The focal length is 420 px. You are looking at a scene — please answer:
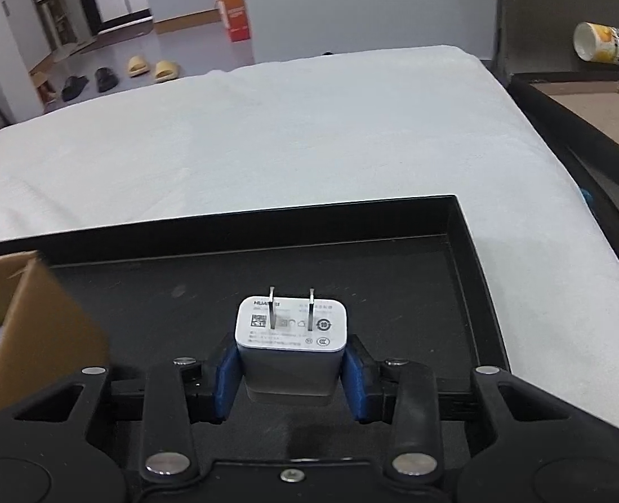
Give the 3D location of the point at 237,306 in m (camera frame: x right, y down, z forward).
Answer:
(-0.044, 0.033, 0.253)

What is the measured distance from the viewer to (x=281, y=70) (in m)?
0.502

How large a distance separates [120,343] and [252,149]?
0.716 feet

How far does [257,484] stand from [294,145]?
0.350 m

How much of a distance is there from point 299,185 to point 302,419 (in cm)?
19.5

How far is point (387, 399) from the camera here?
91 millimetres

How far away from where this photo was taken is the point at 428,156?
341mm

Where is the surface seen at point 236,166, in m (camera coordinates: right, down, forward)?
(-0.065, -0.077, 0.369)

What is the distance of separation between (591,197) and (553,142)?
0.282ft

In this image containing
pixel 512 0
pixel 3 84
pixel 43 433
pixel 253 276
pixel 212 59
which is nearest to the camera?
pixel 43 433

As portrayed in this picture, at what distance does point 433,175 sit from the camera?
1.060 ft

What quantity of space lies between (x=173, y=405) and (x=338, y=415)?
143 mm

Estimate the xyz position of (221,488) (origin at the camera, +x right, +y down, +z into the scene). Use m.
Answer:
(-0.012, 0.034, 0.052)

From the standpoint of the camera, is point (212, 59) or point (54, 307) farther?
point (212, 59)

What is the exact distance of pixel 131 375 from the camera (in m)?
0.226

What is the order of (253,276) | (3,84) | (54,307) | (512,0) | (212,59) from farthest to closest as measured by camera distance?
(212,59) → (3,84) → (512,0) → (253,276) → (54,307)

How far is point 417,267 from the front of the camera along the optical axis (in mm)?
257

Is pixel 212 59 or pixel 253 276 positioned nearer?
pixel 253 276

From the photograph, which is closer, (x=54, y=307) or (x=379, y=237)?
(x=54, y=307)

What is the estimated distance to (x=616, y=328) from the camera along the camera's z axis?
20.3 centimetres

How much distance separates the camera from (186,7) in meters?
2.203

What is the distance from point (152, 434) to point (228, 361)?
4.5 centimetres

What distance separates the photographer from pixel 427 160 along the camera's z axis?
33.8 cm
